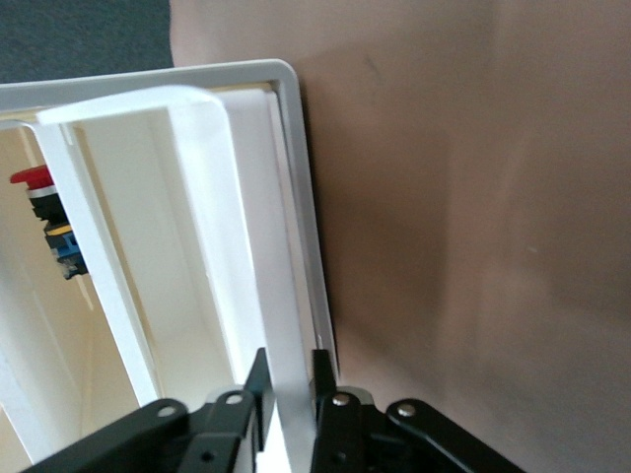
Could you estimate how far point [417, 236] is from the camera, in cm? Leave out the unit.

20

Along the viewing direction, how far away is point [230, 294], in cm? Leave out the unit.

34

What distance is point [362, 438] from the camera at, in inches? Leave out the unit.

4

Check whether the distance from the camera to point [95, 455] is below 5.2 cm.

No

